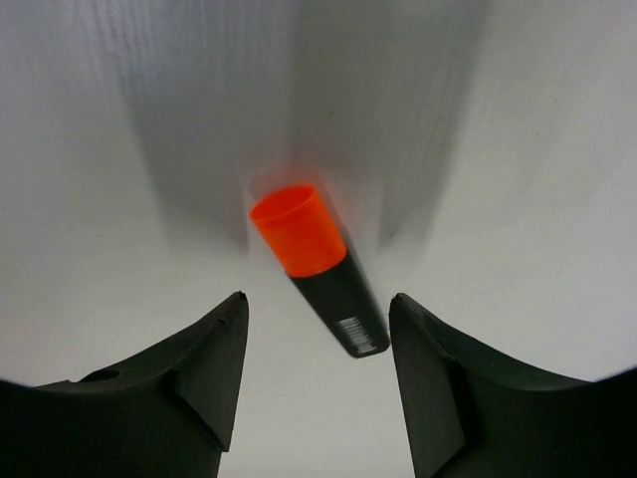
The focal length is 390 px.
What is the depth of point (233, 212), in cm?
15.0
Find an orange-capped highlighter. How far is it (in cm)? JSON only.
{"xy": [293, 219], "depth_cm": 13.6}
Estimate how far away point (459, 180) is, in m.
0.14
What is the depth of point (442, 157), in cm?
13.8
